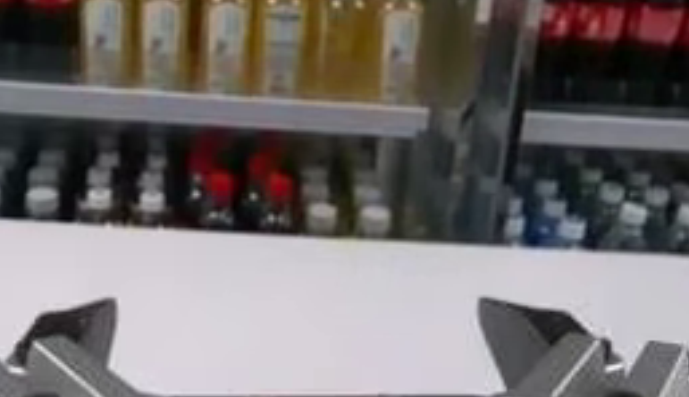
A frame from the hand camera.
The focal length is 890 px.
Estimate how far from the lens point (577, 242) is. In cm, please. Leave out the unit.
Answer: 121
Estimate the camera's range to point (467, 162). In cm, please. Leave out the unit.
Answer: 104
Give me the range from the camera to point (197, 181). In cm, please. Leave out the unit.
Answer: 115
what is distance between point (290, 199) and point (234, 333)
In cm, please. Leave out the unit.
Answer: 68
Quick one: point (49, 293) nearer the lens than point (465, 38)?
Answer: Yes
